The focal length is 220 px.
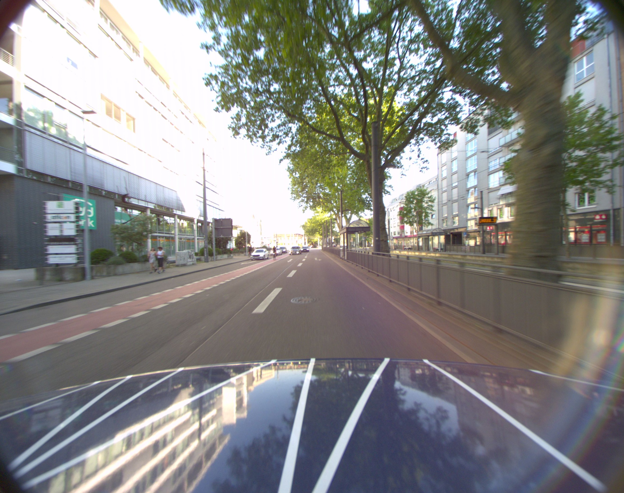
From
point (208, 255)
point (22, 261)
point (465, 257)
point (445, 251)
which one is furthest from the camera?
point (445, 251)

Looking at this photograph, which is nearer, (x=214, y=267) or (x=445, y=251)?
(x=214, y=267)

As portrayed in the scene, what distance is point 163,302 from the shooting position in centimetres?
733

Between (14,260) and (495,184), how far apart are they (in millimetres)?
53091

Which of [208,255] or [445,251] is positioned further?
[445,251]

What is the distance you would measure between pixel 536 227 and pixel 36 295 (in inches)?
617

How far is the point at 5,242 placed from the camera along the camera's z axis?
14.3m

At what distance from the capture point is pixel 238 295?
7.98 metres

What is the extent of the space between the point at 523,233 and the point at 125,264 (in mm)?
18487

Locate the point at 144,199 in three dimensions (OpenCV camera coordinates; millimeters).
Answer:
(-19292, -5623, 24976)

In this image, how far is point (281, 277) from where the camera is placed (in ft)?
39.7

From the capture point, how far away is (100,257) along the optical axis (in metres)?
13.2

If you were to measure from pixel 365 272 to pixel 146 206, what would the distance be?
27.4 metres

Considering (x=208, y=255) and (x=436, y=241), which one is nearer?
(x=208, y=255)

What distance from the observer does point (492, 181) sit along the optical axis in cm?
3461

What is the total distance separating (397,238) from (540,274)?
7266 cm

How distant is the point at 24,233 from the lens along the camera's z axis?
14.7 meters

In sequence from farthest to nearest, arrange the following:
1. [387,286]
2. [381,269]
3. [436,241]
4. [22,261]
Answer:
[436,241], [22,261], [381,269], [387,286]

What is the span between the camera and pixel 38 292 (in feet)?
29.9

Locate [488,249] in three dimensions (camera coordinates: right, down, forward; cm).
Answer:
(1733, 6, 2169)

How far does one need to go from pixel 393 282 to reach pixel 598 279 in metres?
9.51

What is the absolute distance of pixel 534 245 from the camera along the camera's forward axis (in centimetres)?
403

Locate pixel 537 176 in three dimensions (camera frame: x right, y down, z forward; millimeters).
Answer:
(3955, -1283, 3867)
